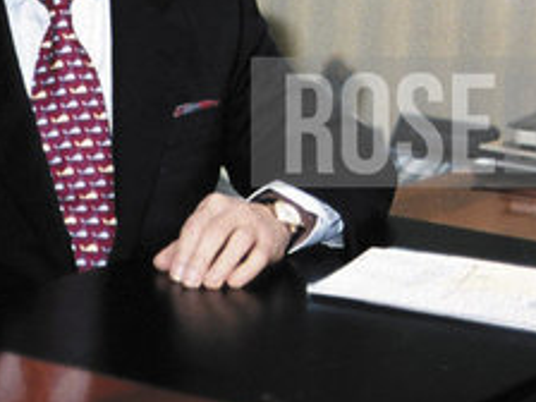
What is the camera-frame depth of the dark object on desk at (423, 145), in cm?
229.1
